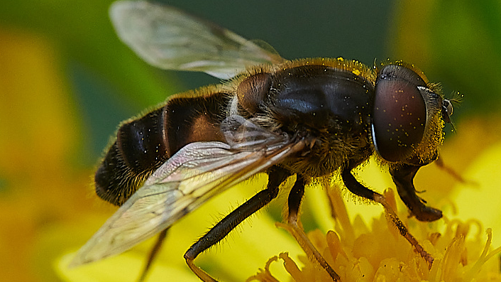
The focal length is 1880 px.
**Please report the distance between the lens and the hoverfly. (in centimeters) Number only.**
6.4

